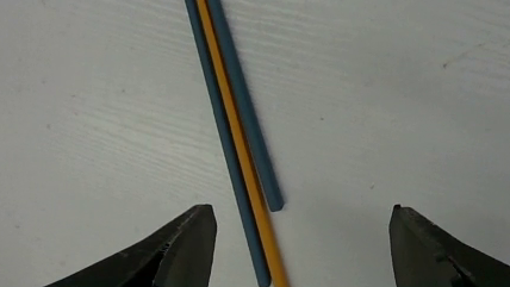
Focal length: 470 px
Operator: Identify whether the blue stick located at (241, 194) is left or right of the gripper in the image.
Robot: Left.
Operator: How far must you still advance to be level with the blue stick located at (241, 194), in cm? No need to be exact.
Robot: About 6 centimetres.
